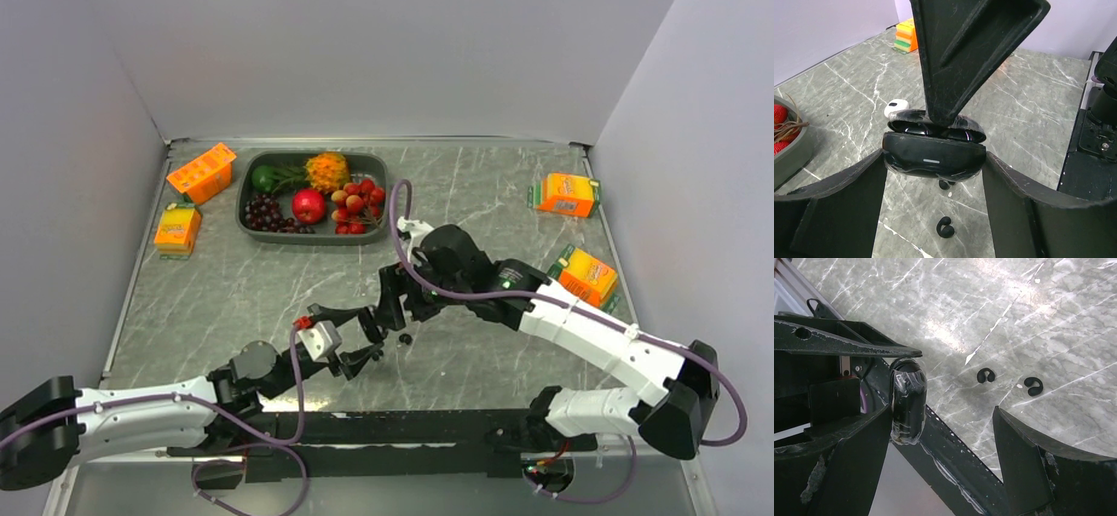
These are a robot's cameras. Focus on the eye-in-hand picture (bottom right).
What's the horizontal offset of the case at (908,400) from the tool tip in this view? 2.3 cm left.
